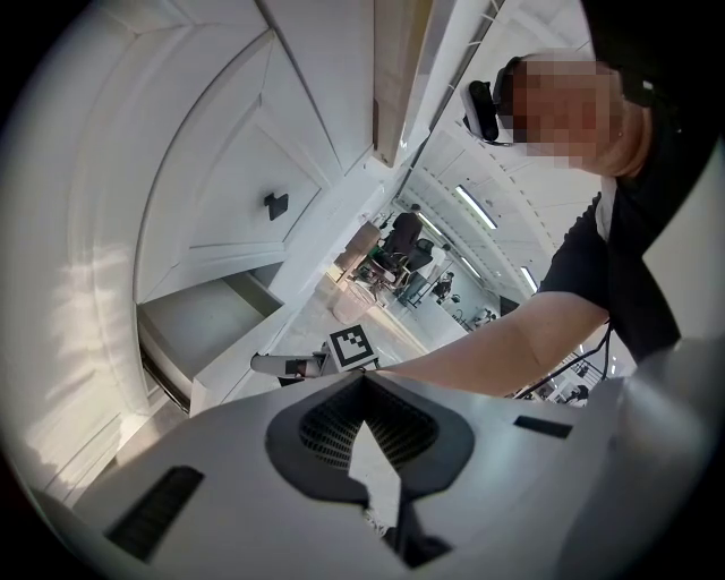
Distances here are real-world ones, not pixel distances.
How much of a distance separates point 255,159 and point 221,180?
0.04m

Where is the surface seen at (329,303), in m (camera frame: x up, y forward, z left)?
(-0.111, 1.424, 0.279)

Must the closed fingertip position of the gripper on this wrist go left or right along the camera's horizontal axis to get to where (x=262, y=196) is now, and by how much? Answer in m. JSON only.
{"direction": "left", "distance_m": 0.122}

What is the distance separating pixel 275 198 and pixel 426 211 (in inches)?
236.87

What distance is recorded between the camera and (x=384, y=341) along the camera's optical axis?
1.57m

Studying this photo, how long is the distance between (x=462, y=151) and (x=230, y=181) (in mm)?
3656

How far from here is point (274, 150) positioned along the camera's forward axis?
125mm

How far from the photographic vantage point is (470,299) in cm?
522.9

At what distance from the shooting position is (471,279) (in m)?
5.26

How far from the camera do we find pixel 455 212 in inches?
165.00

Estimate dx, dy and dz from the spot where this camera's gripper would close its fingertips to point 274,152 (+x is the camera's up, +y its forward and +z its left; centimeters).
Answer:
(18.6, 1.7, 9.2)

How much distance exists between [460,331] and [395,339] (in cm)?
240.3

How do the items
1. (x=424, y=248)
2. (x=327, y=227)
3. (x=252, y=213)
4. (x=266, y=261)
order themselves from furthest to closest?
(x=424, y=248)
(x=327, y=227)
(x=266, y=261)
(x=252, y=213)

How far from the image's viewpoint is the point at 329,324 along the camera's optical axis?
1.17 meters

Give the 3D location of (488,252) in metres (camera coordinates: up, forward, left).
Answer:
(1.171, 4.508, -3.907)

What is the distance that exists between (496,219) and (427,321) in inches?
114.37

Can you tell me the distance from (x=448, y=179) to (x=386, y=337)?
12.760ft

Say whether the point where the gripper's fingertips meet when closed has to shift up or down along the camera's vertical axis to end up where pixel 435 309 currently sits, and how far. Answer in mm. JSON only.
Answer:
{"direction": "down", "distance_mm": 436}

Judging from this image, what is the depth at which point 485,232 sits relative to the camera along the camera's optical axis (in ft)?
12.98

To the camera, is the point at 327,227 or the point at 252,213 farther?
the point at 327,227

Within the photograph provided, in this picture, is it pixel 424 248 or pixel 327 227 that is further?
pixel 424 248

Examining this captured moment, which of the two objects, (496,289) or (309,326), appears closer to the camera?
(309,326)

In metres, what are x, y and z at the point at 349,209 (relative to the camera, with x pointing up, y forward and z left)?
(0.399, 0.792, 0.062)

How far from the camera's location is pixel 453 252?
17.194 ft

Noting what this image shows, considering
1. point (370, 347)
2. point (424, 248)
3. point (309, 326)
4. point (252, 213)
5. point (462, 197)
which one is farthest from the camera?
point (462, 197)

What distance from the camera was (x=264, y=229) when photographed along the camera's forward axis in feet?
0.72

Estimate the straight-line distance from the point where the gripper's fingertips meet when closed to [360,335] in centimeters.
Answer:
14.4
